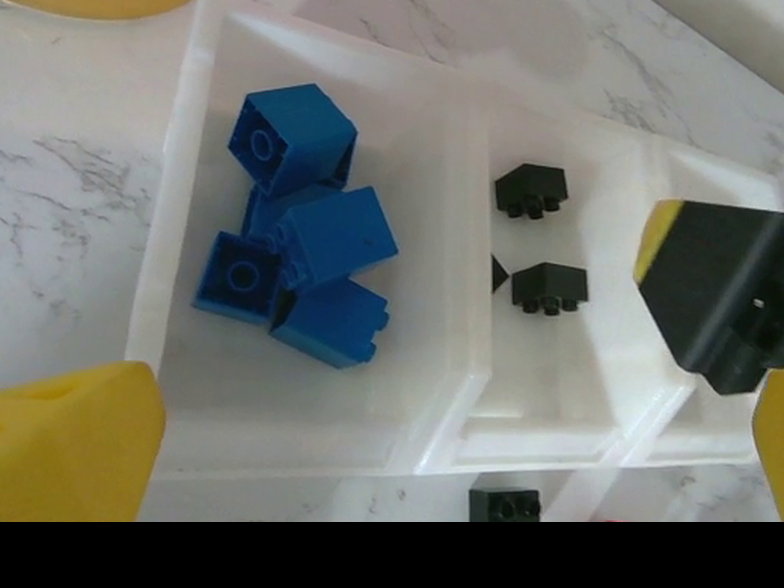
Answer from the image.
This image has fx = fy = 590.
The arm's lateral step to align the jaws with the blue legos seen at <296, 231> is 6 cm to the left.
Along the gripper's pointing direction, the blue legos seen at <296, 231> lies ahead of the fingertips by 13 cm.
